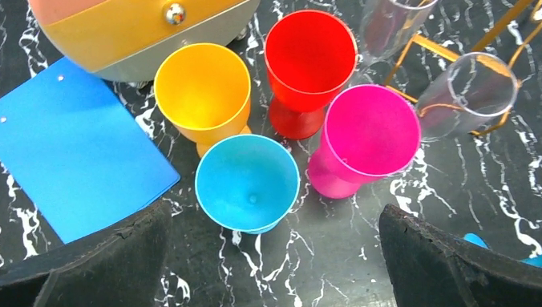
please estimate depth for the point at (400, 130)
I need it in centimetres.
31.9cm.
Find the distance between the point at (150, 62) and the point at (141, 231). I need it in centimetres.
34.3cm.
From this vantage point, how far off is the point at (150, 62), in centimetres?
41.8cm.
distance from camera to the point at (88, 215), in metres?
0.435m.
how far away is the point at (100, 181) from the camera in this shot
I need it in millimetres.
445mm.
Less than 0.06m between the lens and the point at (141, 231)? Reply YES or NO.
NO.
